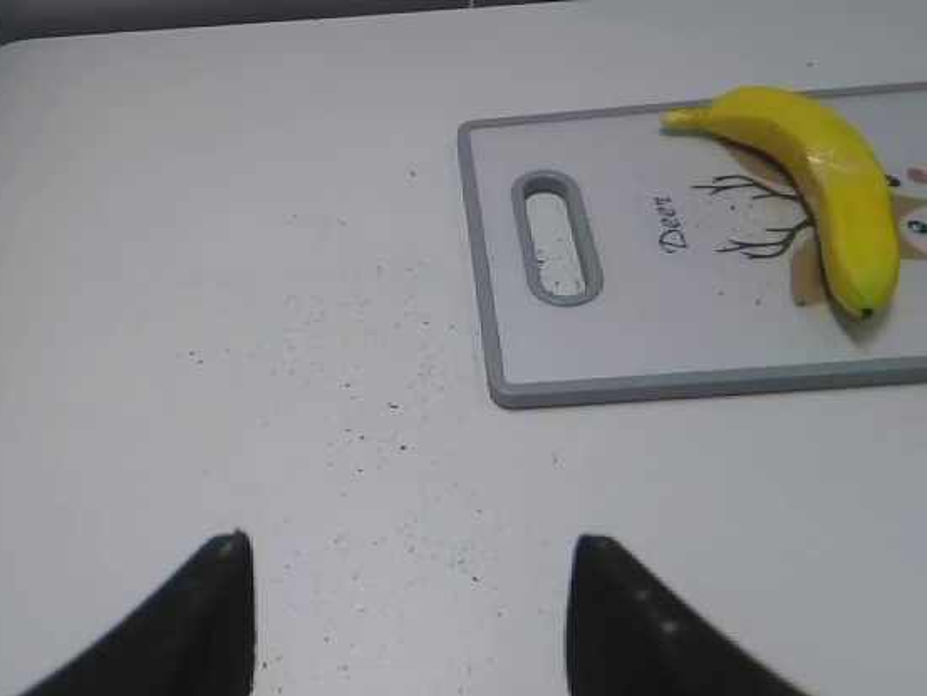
1. By how much should the gripper move forward to bring its tips level with the banana near [832, 163]? I need it in metres.
0.343 m
2. The gripper should point straight at the banana near [832, 163]. How far must it move in each in-plane direction? I need it in metres.
right 0.225 m, then up 0.020 m
